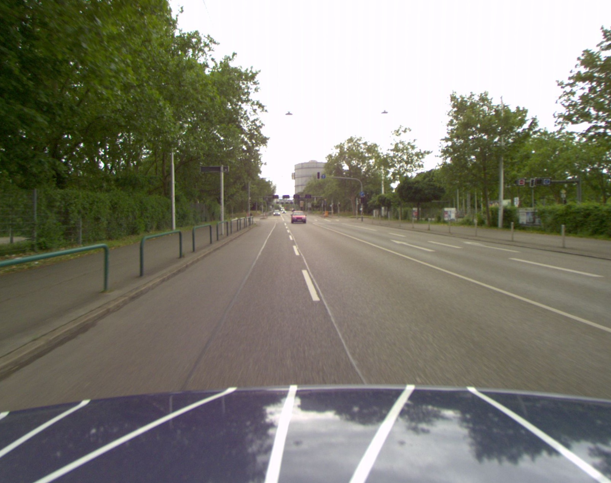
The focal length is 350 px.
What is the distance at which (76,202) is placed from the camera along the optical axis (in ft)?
40.8

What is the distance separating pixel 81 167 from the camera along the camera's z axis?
661 inches

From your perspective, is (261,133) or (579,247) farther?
(261,133)

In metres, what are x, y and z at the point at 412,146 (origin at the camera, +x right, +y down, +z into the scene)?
(12.54, -11.34, 40.77)

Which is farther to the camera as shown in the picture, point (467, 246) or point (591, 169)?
point (591, 169)

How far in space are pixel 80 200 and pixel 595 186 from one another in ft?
169

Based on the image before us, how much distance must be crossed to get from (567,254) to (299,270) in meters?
10.6

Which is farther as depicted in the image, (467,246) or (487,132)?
(487,132)

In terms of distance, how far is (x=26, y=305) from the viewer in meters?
5.84

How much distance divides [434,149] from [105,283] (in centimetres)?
4141

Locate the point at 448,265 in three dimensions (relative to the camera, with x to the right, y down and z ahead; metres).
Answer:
(4.14, 0.67, 10.42)

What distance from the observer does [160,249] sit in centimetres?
1352

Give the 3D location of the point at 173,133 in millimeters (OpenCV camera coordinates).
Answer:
(-5279, -4251, 13174)

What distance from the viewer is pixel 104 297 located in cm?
624

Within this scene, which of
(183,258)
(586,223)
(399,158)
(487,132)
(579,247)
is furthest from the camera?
(399,158)

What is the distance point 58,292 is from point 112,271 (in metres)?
2.37

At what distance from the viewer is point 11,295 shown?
21.4ft

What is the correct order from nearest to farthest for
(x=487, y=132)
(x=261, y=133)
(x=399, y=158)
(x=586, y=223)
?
1. (x=586, y=223)
2. (x=487, y=132)
3. (x=261, y=133)
4. (x=399, y=158)

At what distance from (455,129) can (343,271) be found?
20.9 m

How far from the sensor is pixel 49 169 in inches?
368

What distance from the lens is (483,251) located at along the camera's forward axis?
14.4 meters

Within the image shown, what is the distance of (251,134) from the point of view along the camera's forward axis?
28.9 metres

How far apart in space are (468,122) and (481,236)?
24.2ft
